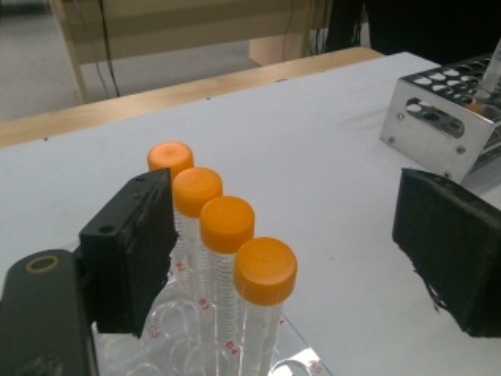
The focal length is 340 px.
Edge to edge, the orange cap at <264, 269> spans 2.0 cm.
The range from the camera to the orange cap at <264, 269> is 11.0 cm.
